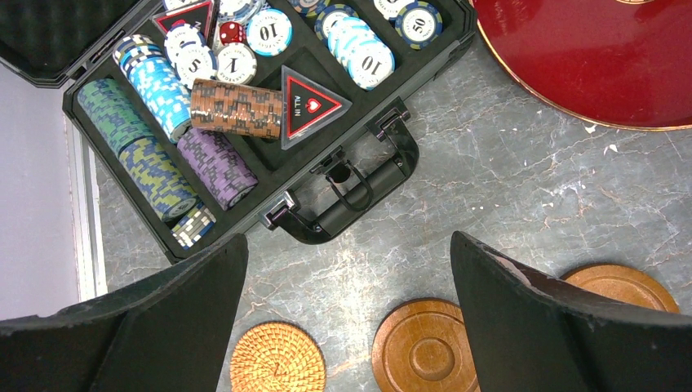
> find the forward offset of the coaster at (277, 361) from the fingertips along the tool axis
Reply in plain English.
1.4 cm or so.
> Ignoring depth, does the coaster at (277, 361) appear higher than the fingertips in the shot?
No.
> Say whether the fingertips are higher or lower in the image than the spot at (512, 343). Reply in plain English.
In the image, the fingertips appear higher than the spot at (512, 343).
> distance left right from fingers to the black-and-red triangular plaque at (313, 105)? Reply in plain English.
It comes to 2.9 cm to the left.
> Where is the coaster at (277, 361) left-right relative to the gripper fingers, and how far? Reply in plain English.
Probably 7.0 cm to the left.
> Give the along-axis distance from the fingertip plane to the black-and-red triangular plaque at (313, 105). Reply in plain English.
Close to 16.7 cm.
